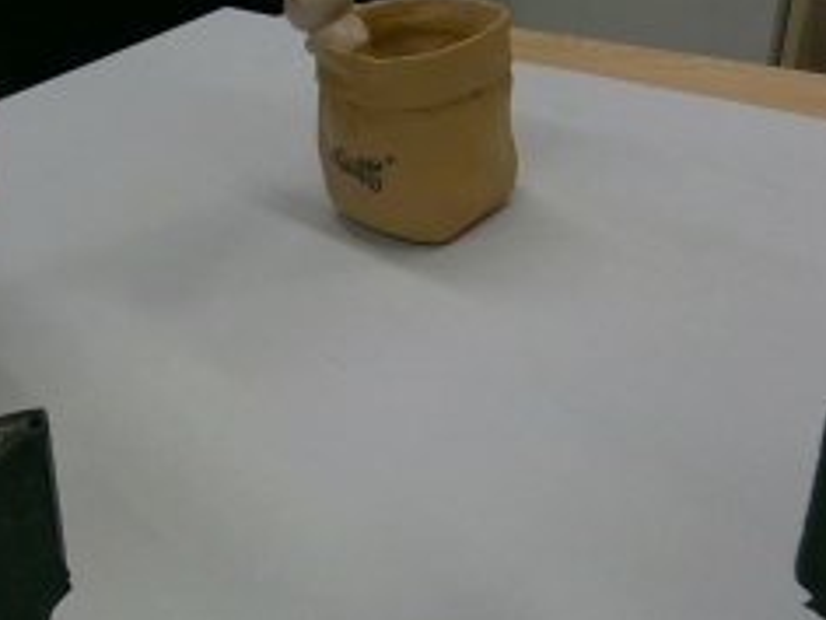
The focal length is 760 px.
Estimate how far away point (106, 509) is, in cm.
23.2
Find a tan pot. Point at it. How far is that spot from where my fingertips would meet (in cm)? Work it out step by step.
Where the fingertips would meet: at (419, 429), depth ~ 11.2 cm
Tan pot: at (414, 92), depth ~ 26.9 cm
Forward = object depth - fingertip depth = 26.9 - 11.2 = 15.7 cm
Right of the fingertips ~ 1.1 cm
Down from the fingertips ~ -11.0 cm
Total distance = sqrt(forward**2 + right**2 + down**2) = sqrt(15.7**2 + 1.1**2 + (-11.0)**2) = 19.2 cm
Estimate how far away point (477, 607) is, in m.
0.186
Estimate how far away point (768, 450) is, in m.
0.206
